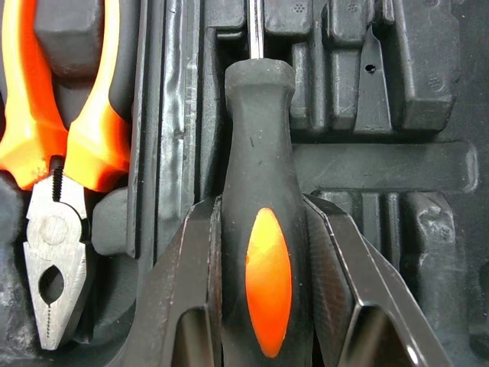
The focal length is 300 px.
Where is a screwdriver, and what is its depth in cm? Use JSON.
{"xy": [267, 313], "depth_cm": 6.8}
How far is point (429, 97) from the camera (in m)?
0.096
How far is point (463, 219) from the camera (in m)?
0.110
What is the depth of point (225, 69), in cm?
10.6
